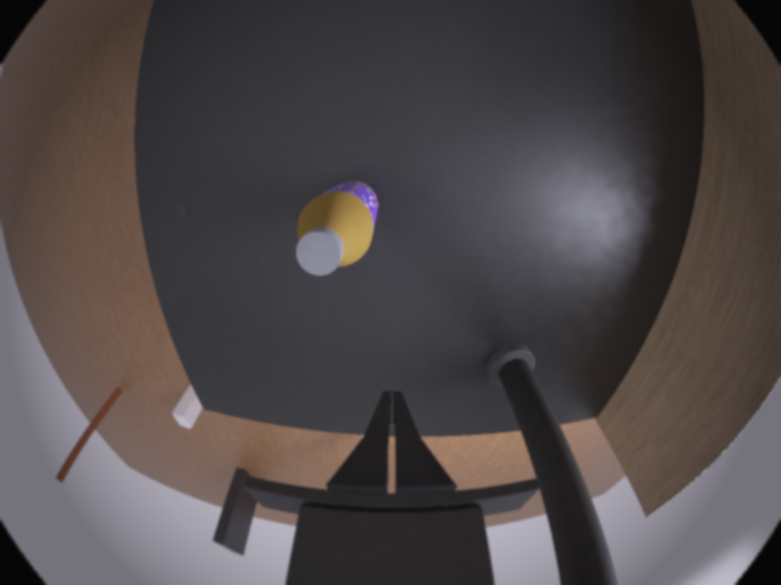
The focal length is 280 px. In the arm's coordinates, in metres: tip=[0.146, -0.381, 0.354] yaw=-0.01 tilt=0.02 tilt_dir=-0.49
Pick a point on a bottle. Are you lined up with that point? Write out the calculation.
Bottle: at (339, 218)
Where the gripper would land: (389, 247)
Error right in the image ≈ -0.037 m
Error up in the image ≈ 0.075 m
Image right, in the arm's axes = (cos(yaw), sin(yaw)) = (cos(-0.01), sin(-0.01)) = (1.000, -0.010)
Image up, in the arm's axes = (-sin(yaw), cos(yaw)) = (0.010, 1.000)
Move = error right · image right + error up · image up = -0.037 · (1.000, -0.010) + 0.075 · (0.010, 1.000) = (-0.036, 0.075) m
Goal = tip + move = (0.146, -0.381) + (-0.036, 0.075) = (0.110, -0.306) m
Length of the move = √((-0.036)² + 0.075²) = 0.083 m
Lined up (within 0.02 m)? 0.083 ≥ 0.02, so no
